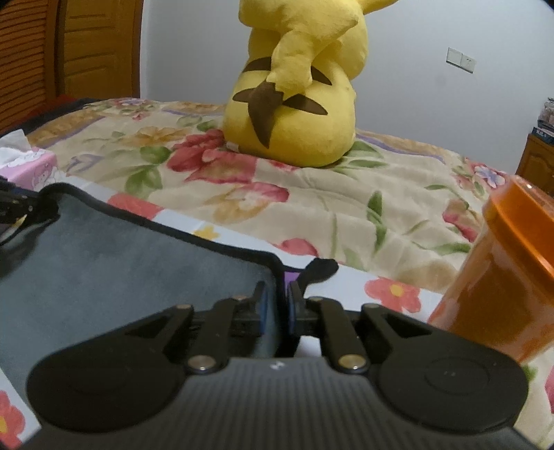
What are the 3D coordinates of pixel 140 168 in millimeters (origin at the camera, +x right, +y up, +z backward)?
(-222, 94, -361)

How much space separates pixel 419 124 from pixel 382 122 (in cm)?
21.2

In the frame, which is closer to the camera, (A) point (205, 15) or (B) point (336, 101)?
(B) point (336, 101)

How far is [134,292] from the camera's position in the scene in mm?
148

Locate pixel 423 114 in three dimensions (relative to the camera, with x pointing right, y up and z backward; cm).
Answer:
(78.0, 61.3, -112.6)

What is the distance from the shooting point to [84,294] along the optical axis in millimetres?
139

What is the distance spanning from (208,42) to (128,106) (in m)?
0.92

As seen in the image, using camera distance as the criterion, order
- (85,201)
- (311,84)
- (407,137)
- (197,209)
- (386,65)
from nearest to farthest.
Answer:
(85,201) → (197,209) → (311,84) → (386,65) → (407,137)

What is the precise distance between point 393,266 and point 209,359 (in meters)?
0.23

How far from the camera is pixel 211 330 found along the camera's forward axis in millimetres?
71

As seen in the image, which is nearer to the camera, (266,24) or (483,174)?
(266,24)

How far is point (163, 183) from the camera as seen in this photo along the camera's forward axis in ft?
1.09

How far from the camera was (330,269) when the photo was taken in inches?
8.08

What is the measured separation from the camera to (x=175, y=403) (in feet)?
0.13

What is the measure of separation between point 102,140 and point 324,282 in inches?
21.89

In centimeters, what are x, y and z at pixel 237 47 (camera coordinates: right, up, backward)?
(-23.6, 102.4, -118.7)

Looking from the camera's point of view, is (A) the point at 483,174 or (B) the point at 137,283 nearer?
(B) the point at 137,283

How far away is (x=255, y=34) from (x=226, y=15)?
1.17 meters

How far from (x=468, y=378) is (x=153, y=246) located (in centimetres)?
21.6

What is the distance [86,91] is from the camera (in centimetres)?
102.9

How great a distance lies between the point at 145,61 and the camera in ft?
4.37

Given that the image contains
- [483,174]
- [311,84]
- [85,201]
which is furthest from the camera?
[483,174]

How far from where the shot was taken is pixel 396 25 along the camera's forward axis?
89.3 cm
